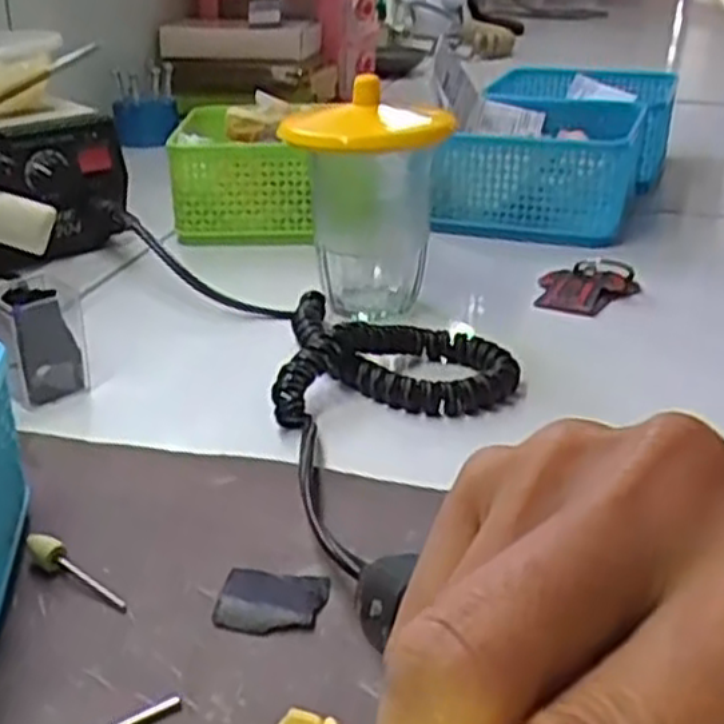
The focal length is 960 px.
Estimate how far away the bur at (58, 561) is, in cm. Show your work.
Edges: (26, 538), (126, 609)
Physical size ≈ 3.9 cm
Apparent size = √((126 - 26)² + (609 - 538)²) = 123 px
Depth = focal length · physical size / apparent size = 960 · 3.9 / 123 = 30.4 cm
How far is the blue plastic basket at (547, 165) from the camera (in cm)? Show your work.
Edges: (434, 160), (665, 160)
Physical size ≈ 16.4 cm
Apparent size = 665 - 434 = 231 px
Depth = focal length · physical size / apparent size = 960 · 16.4 / 231 = 68.2 cm
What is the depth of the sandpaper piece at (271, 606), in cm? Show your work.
Edges: (218, 595), (325, 606)
Physical size ≈ 3.3 cm
Apparent size = √((325 - 218)² + (606 - 595)²) = 108 px
Depth = focal length · physical size / apparent size = 960 · 3.3 / 108 = 29.3 cm
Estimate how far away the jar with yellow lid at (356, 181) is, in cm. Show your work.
Edges: (370, 72), (369, 322)
Physical size ≈ 12.8 cm
Apparent size = √((370 - 369)² + (322 - 72)²) = 250 px
Depth = focal length · physical size / apparent size = 960 · 12.8 / 250 = 49.2 cm
